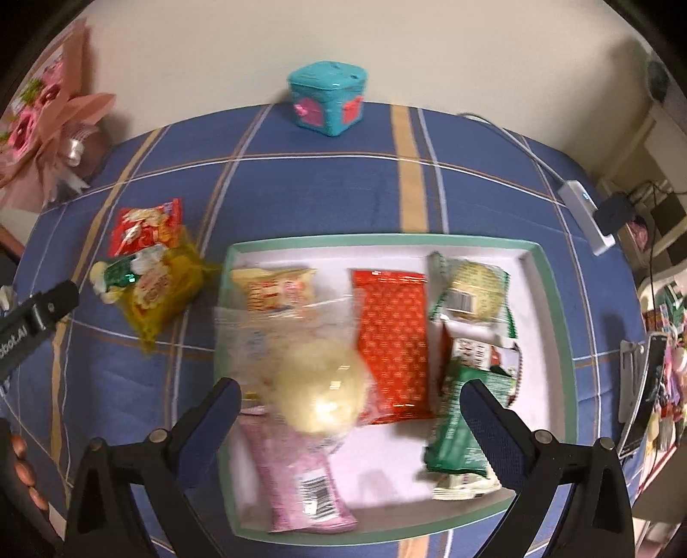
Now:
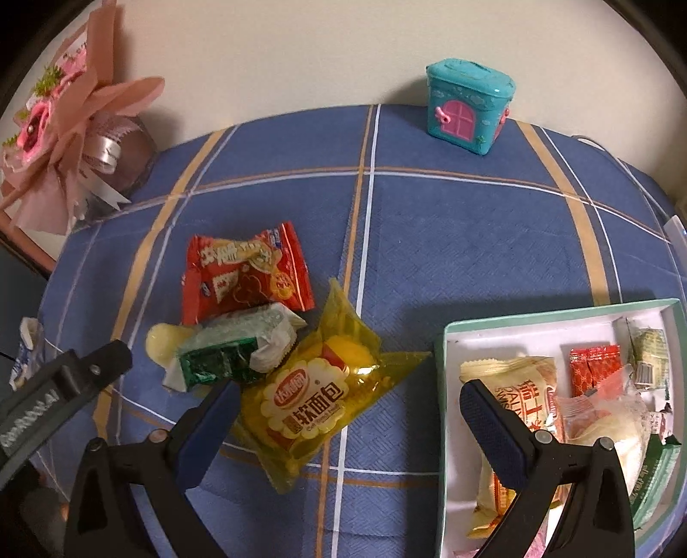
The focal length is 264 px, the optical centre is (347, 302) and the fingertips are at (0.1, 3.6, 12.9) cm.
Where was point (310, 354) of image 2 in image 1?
[161, 263]
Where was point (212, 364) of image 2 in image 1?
[117, 273]
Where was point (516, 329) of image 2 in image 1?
[294, 251]
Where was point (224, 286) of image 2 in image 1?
[131, 235]
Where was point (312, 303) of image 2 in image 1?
[181, 243]
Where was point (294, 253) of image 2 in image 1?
[178, 216]
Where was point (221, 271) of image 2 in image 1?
[130, 225]
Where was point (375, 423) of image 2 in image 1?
[201, 315]
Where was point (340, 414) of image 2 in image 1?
[168, 294]
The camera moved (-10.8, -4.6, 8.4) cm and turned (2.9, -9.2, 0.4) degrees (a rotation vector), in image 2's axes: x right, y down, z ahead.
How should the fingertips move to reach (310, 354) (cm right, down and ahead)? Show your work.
Match in image 1: (161, 263)
Lens distortion: too large to triangulate
Depth by eye ~ 11.2 cm
Right of the camera = (x - centre x) * depth / focal length = (310 - 347) * 11.2 / 264 = -1.6 cm
Down from the camera = (y - centre y) * depth / focal length = (354 - 302) * 11.2 / 264 = 2.2 cm
From the fingertips = (right, down, depth) - fingertips = (-1.6, 2.2, 11.2) - (0.1, 3.6, 12.9) = (-1.7, -1.4, -1.7) cm
Between the fingers? maybe
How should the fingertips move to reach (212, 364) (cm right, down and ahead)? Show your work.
Match in image 1: (117, 273)
Lens distortion: too large to triangulate
Depth by eye ~ 11.4 cm
Right of the camera ~ -6.6 cm
Down from the camera ~ 3.0 cm
From the fingertips = (right, down, depth) - fingertips = (-6.6, 3.0, 11.4) - (0.1, 3.6, 12.9) = (-6.7, -0.6, -1.5) cm
Between the fingers? no
